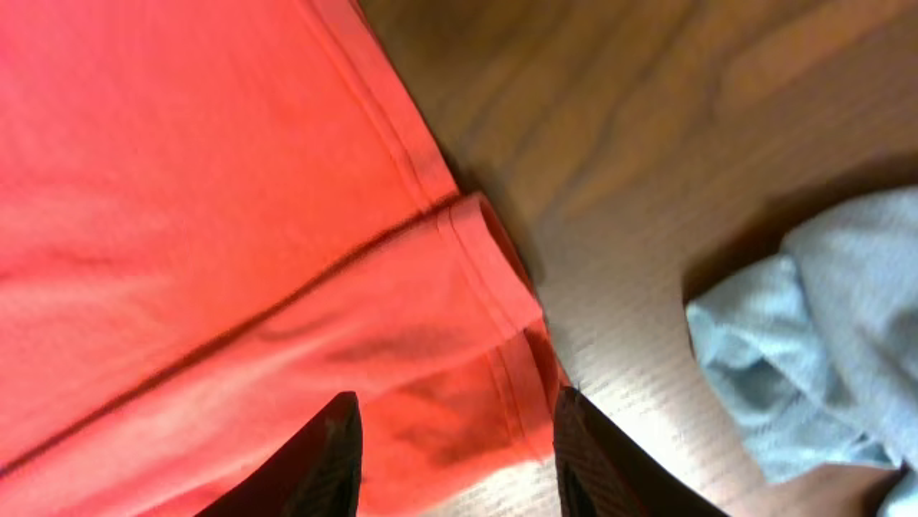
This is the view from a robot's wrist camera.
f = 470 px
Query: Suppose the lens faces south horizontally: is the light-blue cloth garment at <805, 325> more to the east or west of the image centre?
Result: west
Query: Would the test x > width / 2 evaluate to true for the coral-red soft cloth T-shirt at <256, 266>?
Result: no
